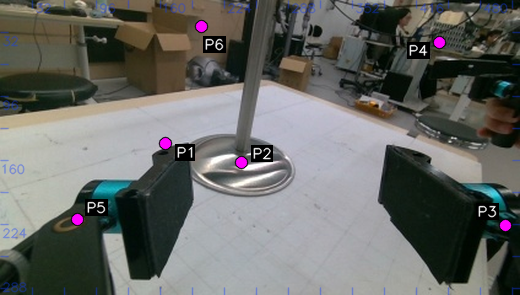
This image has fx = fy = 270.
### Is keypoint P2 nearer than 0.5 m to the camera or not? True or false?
true

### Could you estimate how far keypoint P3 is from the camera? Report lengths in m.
0.07

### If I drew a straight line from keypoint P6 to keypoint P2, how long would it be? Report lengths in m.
2.76

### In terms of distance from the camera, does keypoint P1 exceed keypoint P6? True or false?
false

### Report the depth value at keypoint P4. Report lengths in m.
3.59

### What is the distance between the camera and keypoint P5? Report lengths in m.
0.06

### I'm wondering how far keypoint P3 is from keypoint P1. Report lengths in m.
0.35

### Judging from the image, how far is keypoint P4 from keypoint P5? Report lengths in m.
4.56

